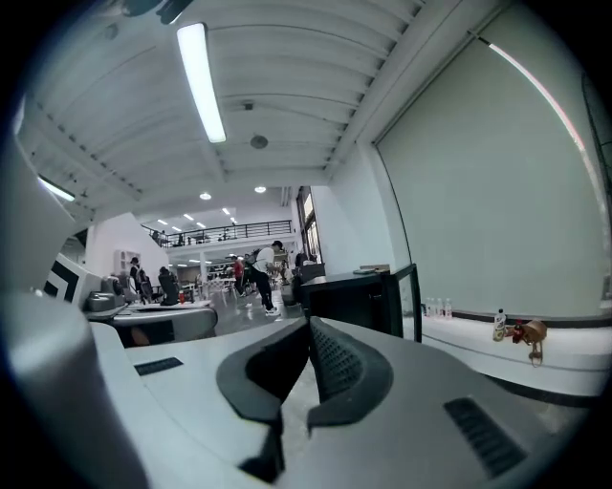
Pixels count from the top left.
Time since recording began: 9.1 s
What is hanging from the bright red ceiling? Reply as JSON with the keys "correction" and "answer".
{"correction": "The ceiling is white, not red.", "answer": "Lights are fitted to it."}
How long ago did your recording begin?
The recording began 9.1 seconds ago.
How far away from the viewer does the point at (x=348, y=314) sit (meters)? A rough figure will do. Answer in a sentence.
The picture puts the point at (x=348, y=314) at a depth of 0.6 m.
If I'm looking through this camera, how far away is the spot at (x=349, y=296) (meters)? A rough figure will do. Tell me briefly.
The depth of the spot at (x=349, y=296) is 0.6 m.
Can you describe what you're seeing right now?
I see my gripper's jaws in front of a large, bright indoor space with several people in the background, a black cabinet, and a white ledge on the right holding bottles and a brown item.
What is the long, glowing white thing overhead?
A ceiling light
